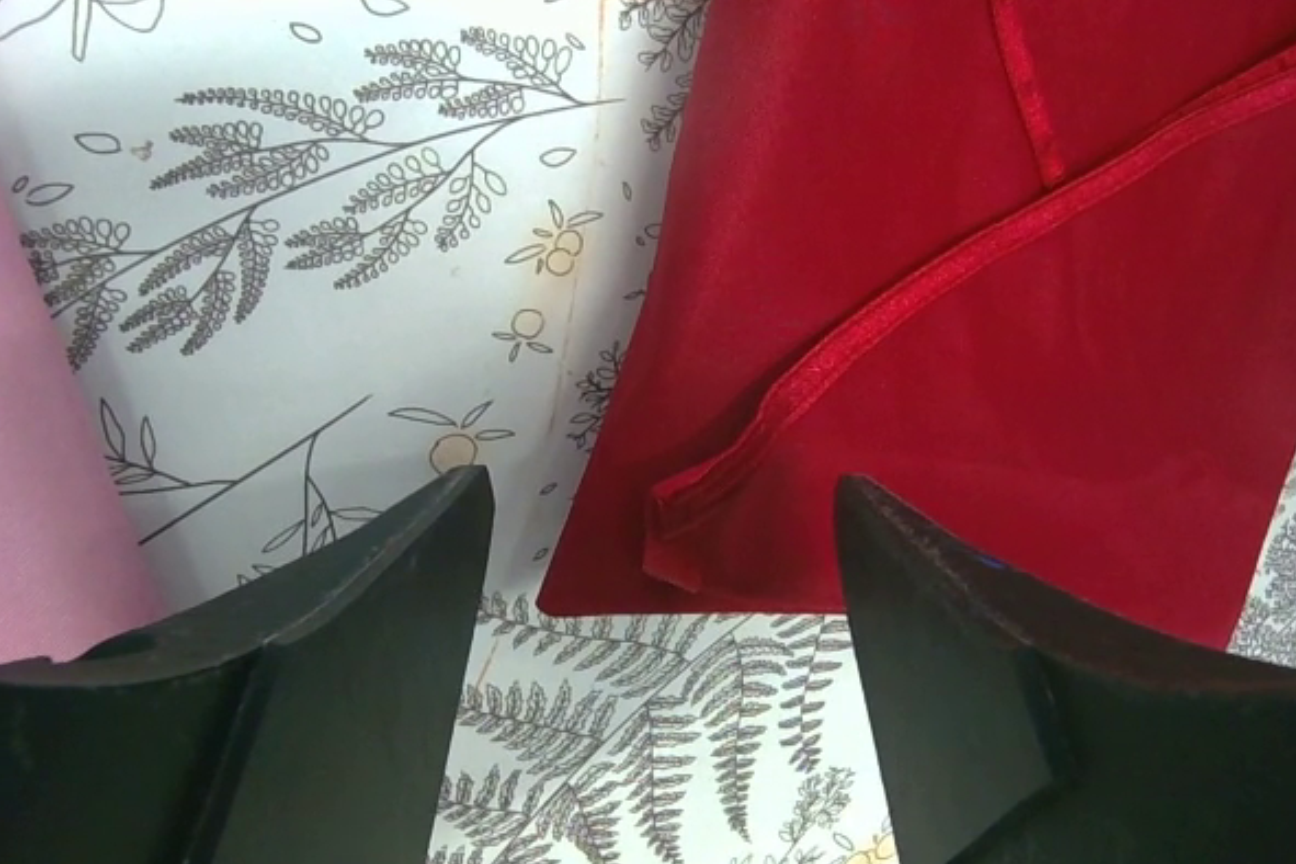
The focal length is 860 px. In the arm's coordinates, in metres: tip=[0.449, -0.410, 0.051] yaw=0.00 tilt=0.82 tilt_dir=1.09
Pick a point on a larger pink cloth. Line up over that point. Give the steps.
Larger pink cloth: pixel (66, 582)
Going straight down, the gripper lands at: (653, 487)
Offset right in the image ≈ -0.091 m
Offset up in the image ≈ -0.008 m
Image right, in the arm's axes = (cos(yaw), sin(yaw)) = (cos(0.00), sin(0.00)) = (1.000, 0.000)
Image up, in the arm's axes = (-sin(yaw), cos(yaw)) = (0.000, 1.000)
Move = offset right × image right + offset up × image up = -0.091 × (1.000, 0.000) + (-0.008) × (0.000, 1.000) = (-0.091, -0.008) m
Goal = tip + move = (0.449, -0.410) + (-0.091, -0.008) = (0.358, -0.418) m
Length of the move = √((-0.091)² + (-0.008)²) = 0.091 m
Already lined up (within 0.02 m)? 0.091 ≥ 0.02, so no
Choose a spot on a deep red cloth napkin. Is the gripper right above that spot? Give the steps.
Deep red cloth napkin: pixel (1022, 242)
Going straight down, the gripper lands at: (653, 487)
Offset right in the image ≈ 0.095 m
Offset up in the image ≈ 0.043 m
Image right, in the arm's axes = (cos(yaw), sin(yaw)) = (cos(0.00), sin(0.00)) = (1.000, 0.000)
Image up, in the arm's axes = (-sin(yaw), cos(yaw)) = (0.000, 1.000)
Move = offset right × image right + offset up × image up = 0.095 × (1.000, 0.000) + 0.043 × (0.000, 1.000) = (0.095, 0.043) m
Goal = tip + move = (0.449, -0.410) + (0.095, 0.043) = (0.544, -0.367) m
Length of the move = √(0.095² + 0.043²) = 0.104 m
Lined up (within 0.02 m)? 0.104 ≥ 0.02, so no
